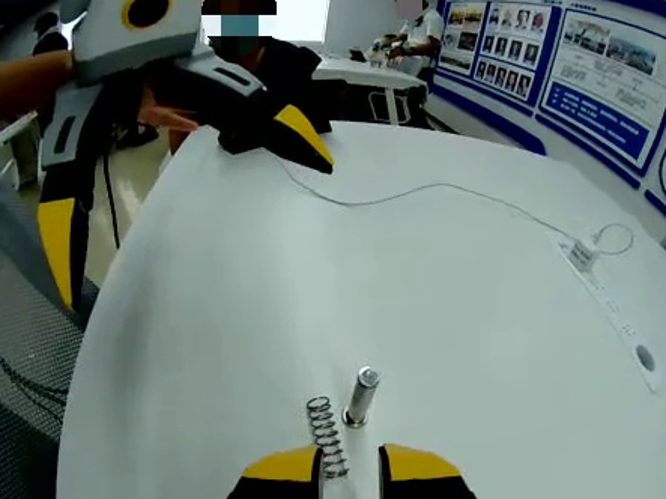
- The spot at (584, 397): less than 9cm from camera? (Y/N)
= N
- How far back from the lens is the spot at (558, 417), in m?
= 0.180
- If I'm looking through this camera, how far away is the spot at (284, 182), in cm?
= 43.3
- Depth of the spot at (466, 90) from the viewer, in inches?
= 128.8
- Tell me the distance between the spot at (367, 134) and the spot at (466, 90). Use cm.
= 348.5
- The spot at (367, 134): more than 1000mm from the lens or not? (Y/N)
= N
